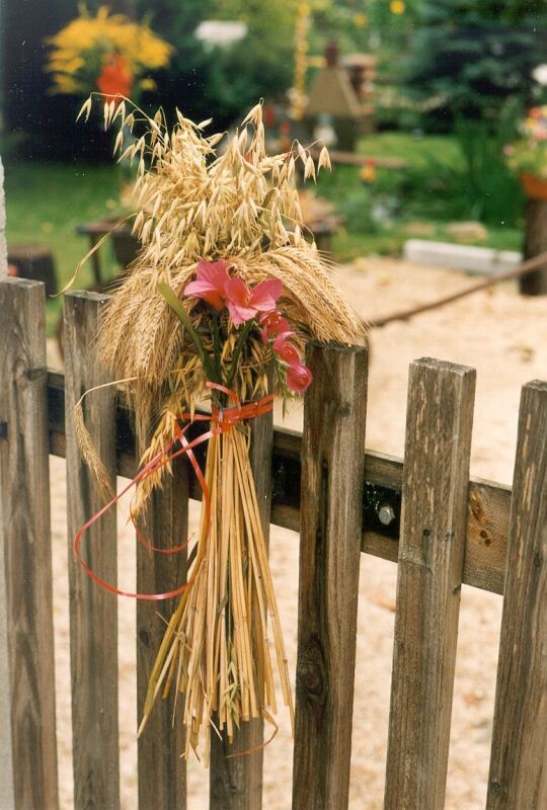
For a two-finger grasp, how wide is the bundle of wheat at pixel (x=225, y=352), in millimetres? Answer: Something like 276 millimetres.
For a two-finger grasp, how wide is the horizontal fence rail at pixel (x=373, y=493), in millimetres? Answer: Something like 100 millimetres.
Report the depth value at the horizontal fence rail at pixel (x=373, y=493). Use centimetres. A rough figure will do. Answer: It's 152 centimetres away.
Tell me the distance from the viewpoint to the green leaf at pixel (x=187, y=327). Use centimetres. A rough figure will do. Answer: Depth: 142 centimetres.
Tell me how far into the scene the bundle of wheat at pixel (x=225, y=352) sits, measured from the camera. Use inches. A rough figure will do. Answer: 57 inches from the camera.
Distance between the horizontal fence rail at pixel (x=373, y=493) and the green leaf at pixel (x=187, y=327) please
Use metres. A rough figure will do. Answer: Approximately 0.26 metres.
